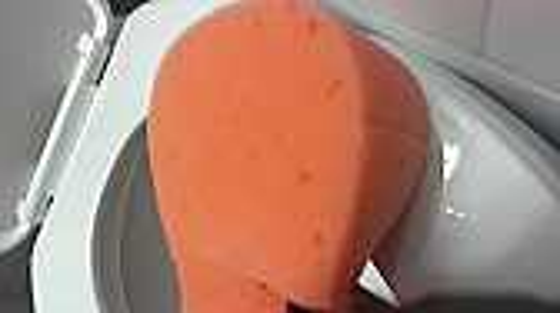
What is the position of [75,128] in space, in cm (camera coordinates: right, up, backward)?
(-19.9, 3.1, -29.2)

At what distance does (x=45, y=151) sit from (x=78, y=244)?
0.336 feet

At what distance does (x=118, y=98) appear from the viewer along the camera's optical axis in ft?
0.894

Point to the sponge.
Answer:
[285, 158]

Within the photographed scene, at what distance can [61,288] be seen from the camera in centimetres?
27.7

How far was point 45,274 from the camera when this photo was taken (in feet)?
0.956

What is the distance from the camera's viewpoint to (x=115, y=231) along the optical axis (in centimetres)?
31.4

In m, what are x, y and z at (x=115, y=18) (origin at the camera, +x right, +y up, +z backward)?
(-0.154, 0.138, -0.283)

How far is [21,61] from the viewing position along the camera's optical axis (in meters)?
0.262

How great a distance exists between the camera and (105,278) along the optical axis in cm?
28.2

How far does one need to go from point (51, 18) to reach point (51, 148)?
4.85 inches

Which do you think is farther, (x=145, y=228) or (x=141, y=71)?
(x=145, y=228)

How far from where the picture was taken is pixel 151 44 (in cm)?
25.2

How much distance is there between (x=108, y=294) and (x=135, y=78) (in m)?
0.205

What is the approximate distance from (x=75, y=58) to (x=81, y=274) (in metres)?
0.209

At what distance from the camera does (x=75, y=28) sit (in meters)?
0.275

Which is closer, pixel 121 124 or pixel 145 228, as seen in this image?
pixel 121 124
